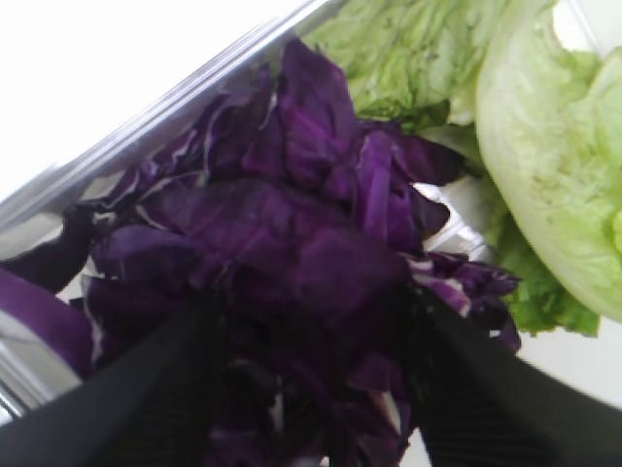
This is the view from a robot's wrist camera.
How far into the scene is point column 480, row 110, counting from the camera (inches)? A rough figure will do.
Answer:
5
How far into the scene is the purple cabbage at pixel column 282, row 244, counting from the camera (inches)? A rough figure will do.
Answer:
5
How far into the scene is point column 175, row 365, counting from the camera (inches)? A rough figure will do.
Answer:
3
